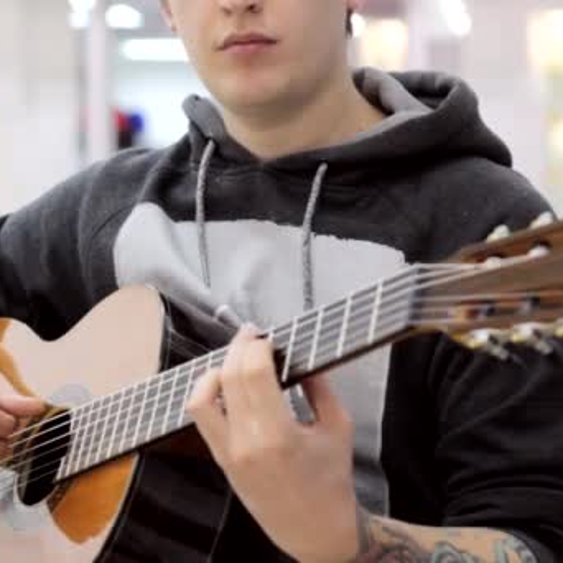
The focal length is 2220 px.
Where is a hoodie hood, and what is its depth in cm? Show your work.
Position in the image: (397, 137)
Edge pixels: (190, 137), (483, 120)
Apparent size = √((483 - 190)² + (137 - 120)²) = 293 px
Physical size ≈ 29.8 cm
Depth = focal length · physical size / apparent size = 2220 · 29.8 / 293 = 225.8 cm
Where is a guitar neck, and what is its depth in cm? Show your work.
Position in the image: (292, 364)
Edge pixels: (58, 473), (414, 295)
Apparent size = √((414 - 58)² + (473 - 295)²) = 398 px
Physical size ≈ 34.7 cm
Depth = focal length · physical size / apparent size = 2220 · 34.7 / 398 = 193.6 cm
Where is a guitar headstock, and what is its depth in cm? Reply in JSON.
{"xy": [540, 282], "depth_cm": 177.1}
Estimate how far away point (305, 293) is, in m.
2.252
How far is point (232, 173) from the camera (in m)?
2.376
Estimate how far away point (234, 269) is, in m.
2.314
